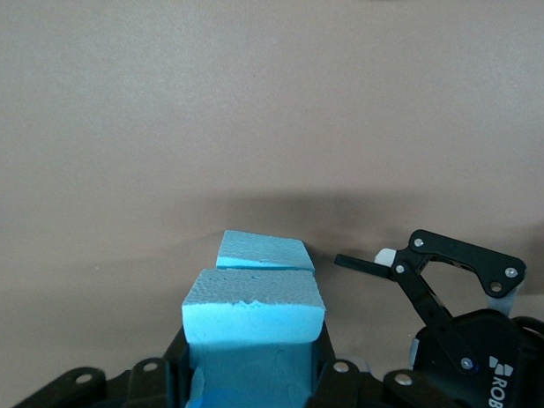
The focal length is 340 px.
distance from camera to the blue blocks at (256,293) - 13.2cm
camera range to the spot at pixel (510,11) - 23.8cm
the spot at pixel (331,74) camera depth - 23.9cm
the spot at pixel (353,186) → the spot at pixel (121,256) length - 18.1cm
range to the spot at pixel (202,152) - 24.3cm
the spot at pixel (353,186) camera depth - 25.6cm
the spot at pixel (127,235) distance from lens - 25.1cm
